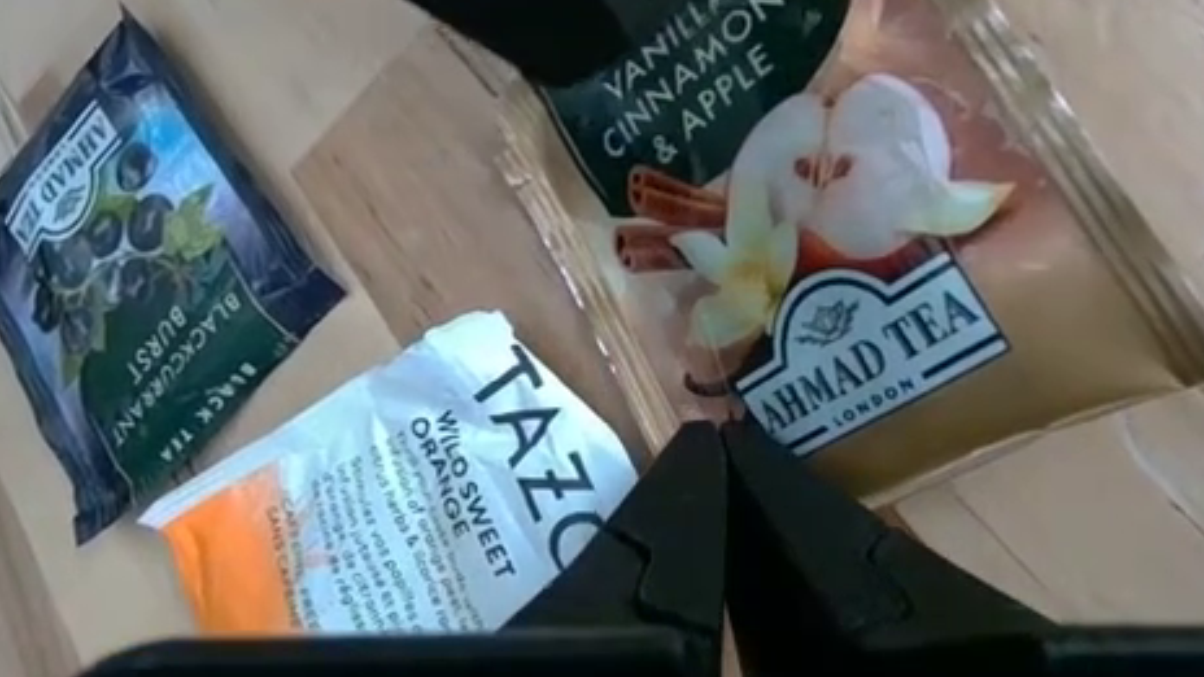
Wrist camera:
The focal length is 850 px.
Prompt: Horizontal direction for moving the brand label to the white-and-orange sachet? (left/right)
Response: Left

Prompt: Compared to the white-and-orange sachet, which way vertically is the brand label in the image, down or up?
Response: Up

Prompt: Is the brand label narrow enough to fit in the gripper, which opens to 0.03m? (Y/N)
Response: Y

